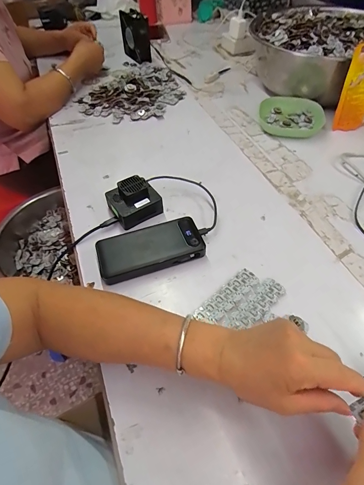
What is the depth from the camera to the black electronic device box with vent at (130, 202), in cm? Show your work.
Opposite edges: (111, 212), (155, 190)
Actual size parallel to the image plane ≈ 8.5 cm
Size in the image = √((155 - 111)² + (212 - 190)²) = 49 px
Focal length ≈ 290 px
Depth = focal length · actual size / size in the image = 290 · 8.5 / 49 = 50.3 cm
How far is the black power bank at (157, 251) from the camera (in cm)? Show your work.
Opposite edges: (98, 266), (201, 235)
Actual size parallel to the image plane ≈ 16.6 cm
Size in the image = √((201 - 98)² + (266 - 235)²) = 108 px
Depth = focal length · actual size / size in the image = 290 · 16.6 / 108 = 44.6 cm
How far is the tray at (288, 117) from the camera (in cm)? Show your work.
Opposite edges: (258, 114), (325, 119)
Actual size parallel to the image plane ≈ 15.9 cm
Size in the image = √((325 - 258)² + (119 - 114)²) = 67 px
Depth = focal length · actual size / size in the image = 290 · 15.9 / 67 = 68.8 cm
